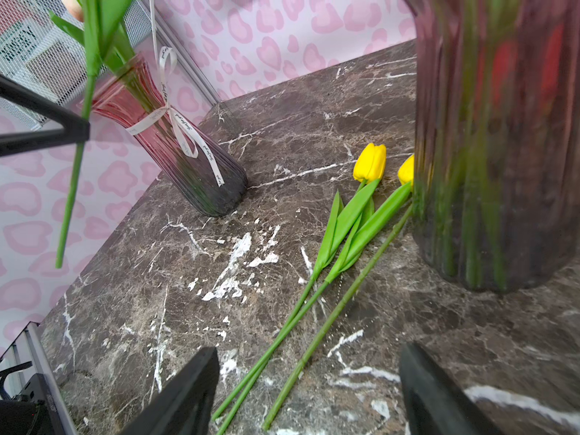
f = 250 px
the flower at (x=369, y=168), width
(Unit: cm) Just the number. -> 3.2
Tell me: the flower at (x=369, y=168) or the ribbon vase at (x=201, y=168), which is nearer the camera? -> flower
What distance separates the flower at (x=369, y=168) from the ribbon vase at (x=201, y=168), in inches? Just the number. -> 9.5
